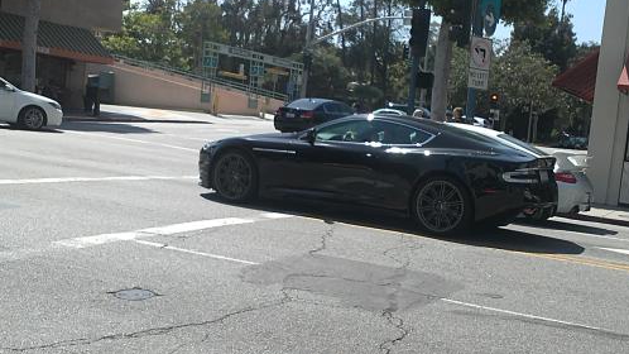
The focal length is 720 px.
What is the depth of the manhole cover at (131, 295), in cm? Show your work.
Endpoints: (110, 294), (159, 294)
Real size ≈ 37.5 cm
Apparent size = 159 − 110 = 49 px
Distance = focal length × real size ÷ apparent size = 720 × 37.5 ÷ 49 = 551.0 cm
